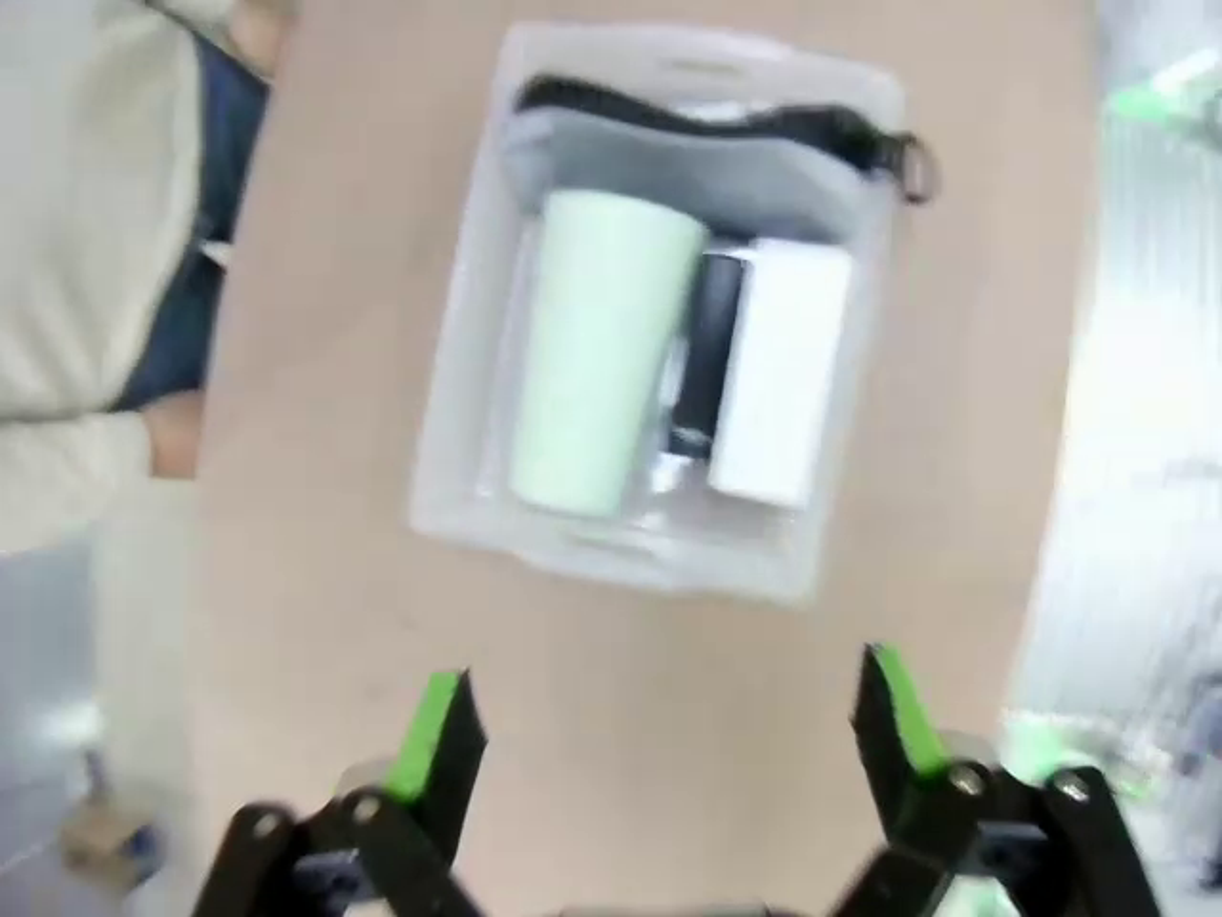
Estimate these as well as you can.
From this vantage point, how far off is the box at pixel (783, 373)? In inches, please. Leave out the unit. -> 13.2
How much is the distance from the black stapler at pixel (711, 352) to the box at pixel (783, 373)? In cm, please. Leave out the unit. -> 4.1
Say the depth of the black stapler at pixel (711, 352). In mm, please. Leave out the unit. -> 355
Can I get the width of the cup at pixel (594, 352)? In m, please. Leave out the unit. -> 0.072
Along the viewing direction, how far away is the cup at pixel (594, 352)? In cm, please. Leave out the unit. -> 34.7
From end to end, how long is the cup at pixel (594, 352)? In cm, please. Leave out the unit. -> 16.9
